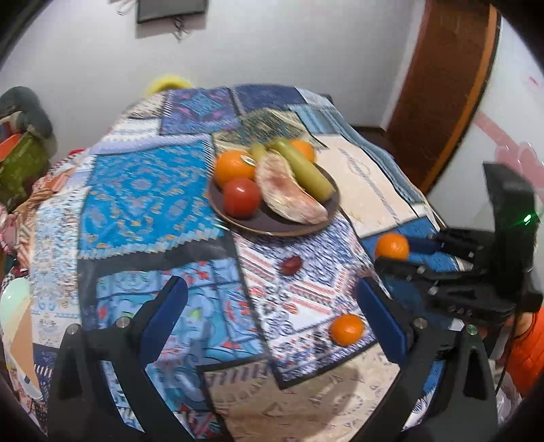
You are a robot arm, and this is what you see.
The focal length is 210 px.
depth of the spot at column 235, row 269
Roughly is fine. Answer in a sentence.
The spot at column 235, row 269 lies at roughly 22cm from the camera.

So how far away from us is the spot at column 348, row 238 in this picture? Roughly is fine. Answer in a sentence.
The range from the camera to the spot at column 348, row 238 is 27cm.

Depth check: which is nearer the camera, the spot at column 425, row 78 or the spot at column 291, row 154? Answer in a sentence.
The spot at column 425, row 78 and the spot at column 291, row 154 differ in depth, and the closer of them is the spot at column 291, row 154.

